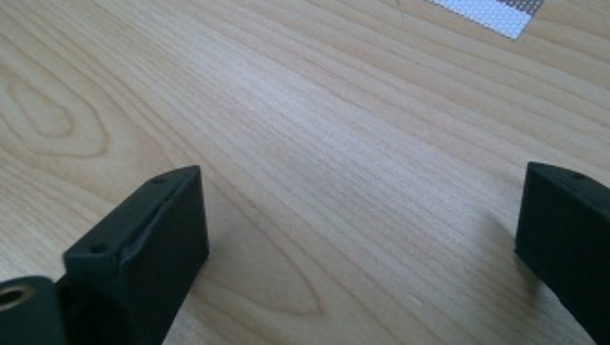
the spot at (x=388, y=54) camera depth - 132 mm
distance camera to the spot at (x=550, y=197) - 75 mm
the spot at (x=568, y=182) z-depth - 74 mm
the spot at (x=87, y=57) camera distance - 136 mm
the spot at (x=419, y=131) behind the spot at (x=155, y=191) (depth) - 42 mm
